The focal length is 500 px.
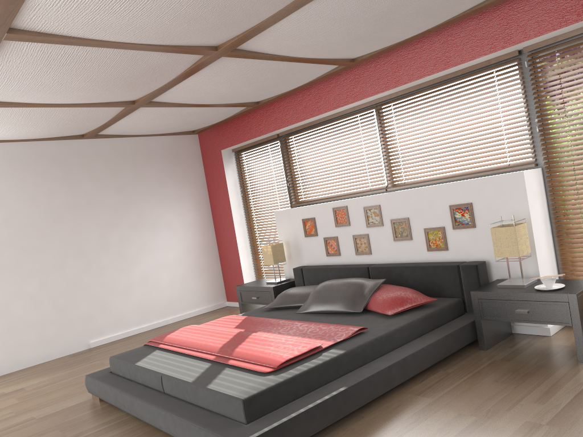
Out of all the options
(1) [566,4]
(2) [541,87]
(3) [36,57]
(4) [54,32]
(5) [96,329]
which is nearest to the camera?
(4) [54,32]

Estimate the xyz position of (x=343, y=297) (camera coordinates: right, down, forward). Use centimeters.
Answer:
(41, 63, 404)

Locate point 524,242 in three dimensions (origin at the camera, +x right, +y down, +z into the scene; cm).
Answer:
(160, 16, 347)

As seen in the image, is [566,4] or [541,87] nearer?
[566,4]

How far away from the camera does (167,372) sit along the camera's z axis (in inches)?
128

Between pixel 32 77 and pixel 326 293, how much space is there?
267cm

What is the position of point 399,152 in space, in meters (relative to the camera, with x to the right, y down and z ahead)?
(1.03, -0.63, 4.79)

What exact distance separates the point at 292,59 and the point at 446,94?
139 cm

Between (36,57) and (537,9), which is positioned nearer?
(36,57)

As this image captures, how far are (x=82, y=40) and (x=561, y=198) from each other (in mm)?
3399

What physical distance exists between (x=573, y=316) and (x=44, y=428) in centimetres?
355

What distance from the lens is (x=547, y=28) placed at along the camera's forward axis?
3.44m

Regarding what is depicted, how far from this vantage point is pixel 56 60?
309 centimetres

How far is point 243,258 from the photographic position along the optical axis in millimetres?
6700

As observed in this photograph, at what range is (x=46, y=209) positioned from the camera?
18.5 feet

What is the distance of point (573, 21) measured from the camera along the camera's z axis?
332cm

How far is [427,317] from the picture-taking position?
359 cm

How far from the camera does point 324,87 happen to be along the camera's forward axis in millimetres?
5080

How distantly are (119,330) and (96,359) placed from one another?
2.72 ft

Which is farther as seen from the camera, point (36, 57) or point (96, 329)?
point (96, 329)

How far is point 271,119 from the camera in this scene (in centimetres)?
577

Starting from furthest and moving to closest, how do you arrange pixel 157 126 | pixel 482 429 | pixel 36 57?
1. pixel 157 126
2. pixel 36 57
3. pixel 482 429

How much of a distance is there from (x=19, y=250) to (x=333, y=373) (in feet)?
13.4
